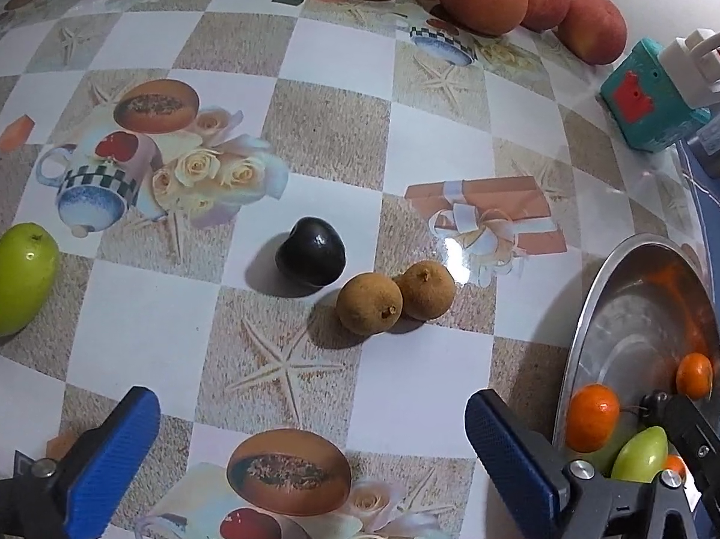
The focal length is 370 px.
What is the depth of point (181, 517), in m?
0.132
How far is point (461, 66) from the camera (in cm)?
20.6
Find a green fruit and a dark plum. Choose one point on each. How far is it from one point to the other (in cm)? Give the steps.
Green fruit: pixel (16, 280), depth ~ 12.3 cm
Dark plum: pixel (311, 252), depth ~ 14.6 cm
Offset across the image ~ 12.8 cm
Depth offset = 14.6 - 12.3 = 2.3 cm
Straight-line distance = sqrt(offset across the image**2 + depth offset**2) = sqrt(12.8**2 + 2.3**2) = 13.0 cm
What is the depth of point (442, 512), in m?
0.143
